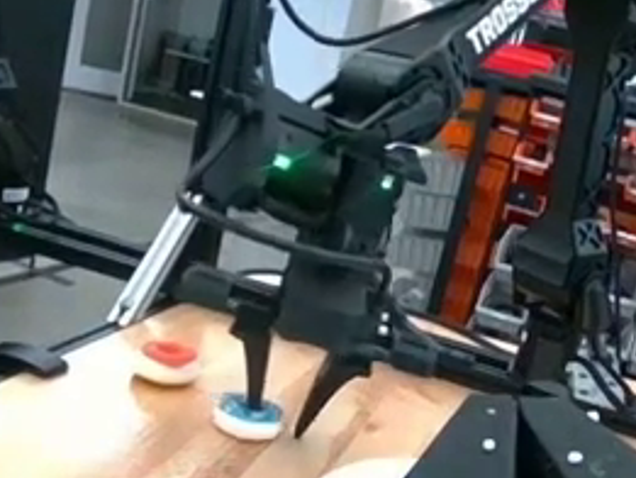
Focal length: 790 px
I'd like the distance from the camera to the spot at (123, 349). 66.4 cm
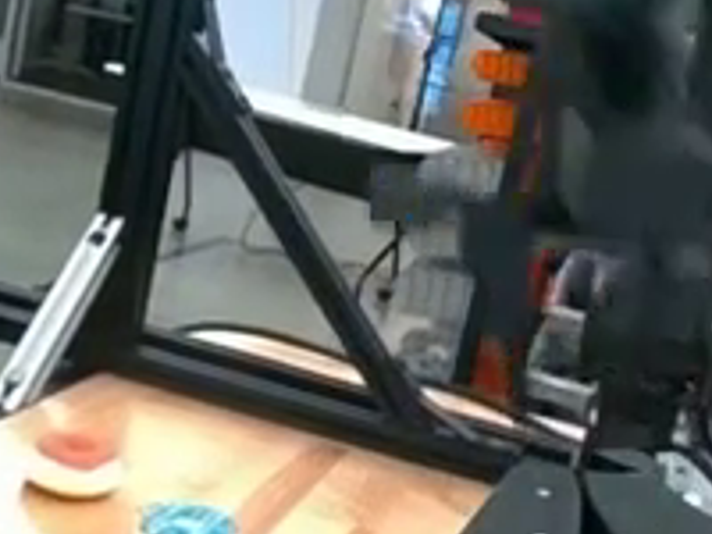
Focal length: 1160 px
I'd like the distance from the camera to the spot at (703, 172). 39.0 cm
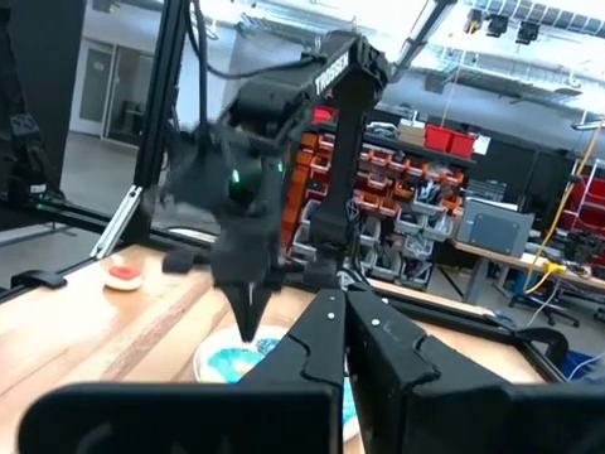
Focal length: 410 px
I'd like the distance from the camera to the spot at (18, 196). 79.7 cm
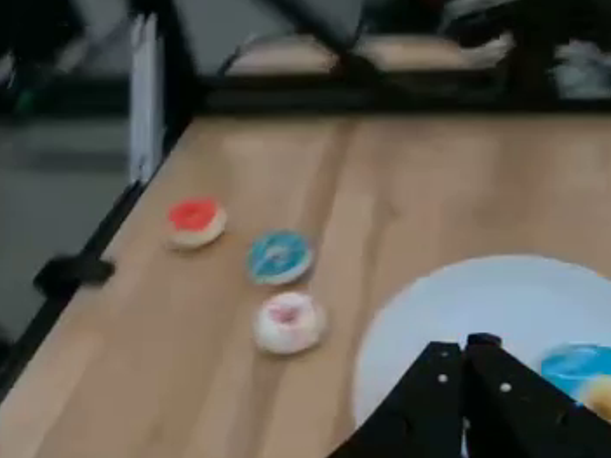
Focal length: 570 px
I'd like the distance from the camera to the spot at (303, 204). 52.3 cm
